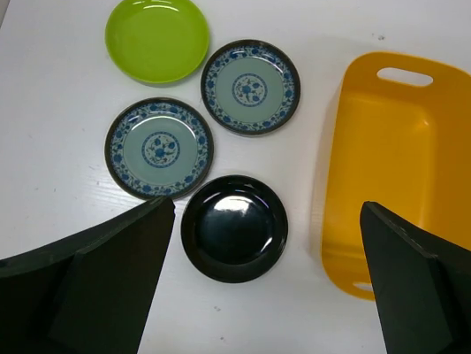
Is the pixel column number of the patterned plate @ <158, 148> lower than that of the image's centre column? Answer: yes
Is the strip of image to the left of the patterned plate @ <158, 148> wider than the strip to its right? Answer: no
